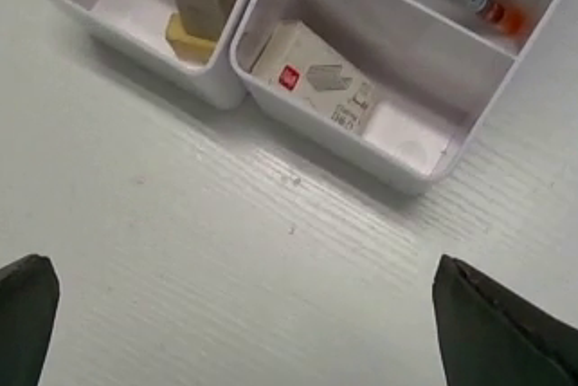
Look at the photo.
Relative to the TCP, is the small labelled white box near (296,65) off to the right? Yes
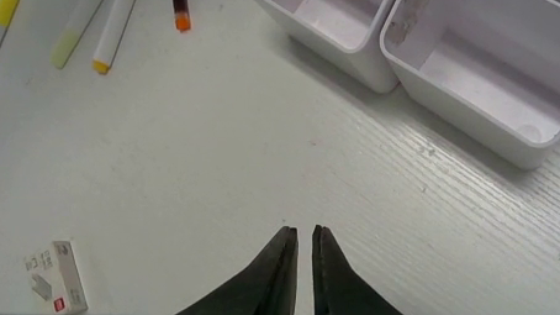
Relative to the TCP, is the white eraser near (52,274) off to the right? No
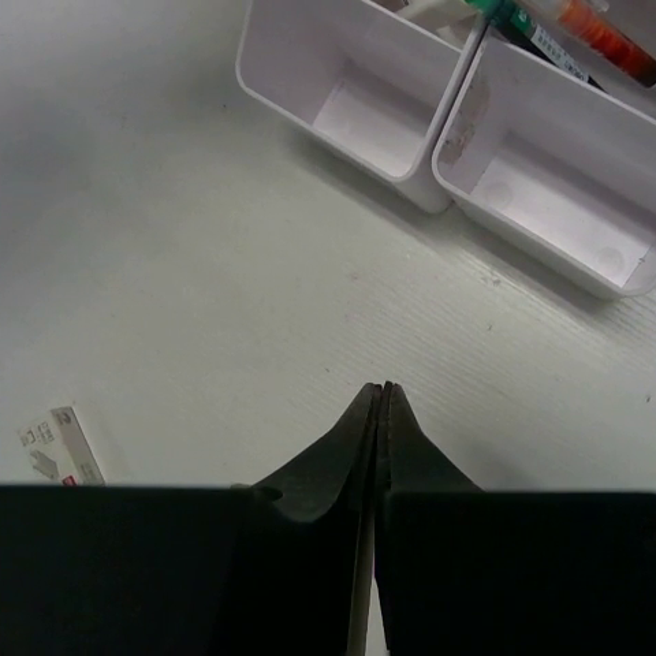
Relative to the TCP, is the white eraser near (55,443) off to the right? No
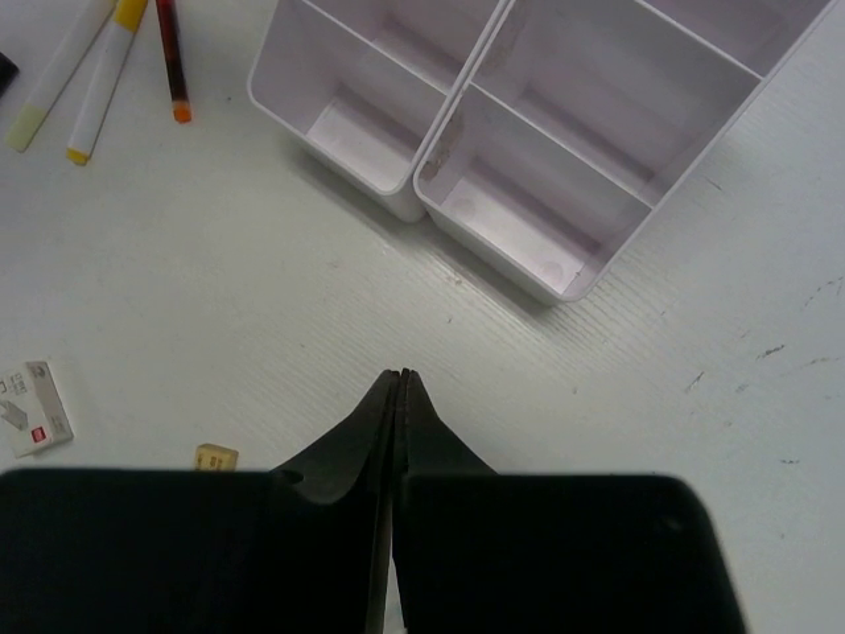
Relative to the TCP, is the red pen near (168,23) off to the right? No
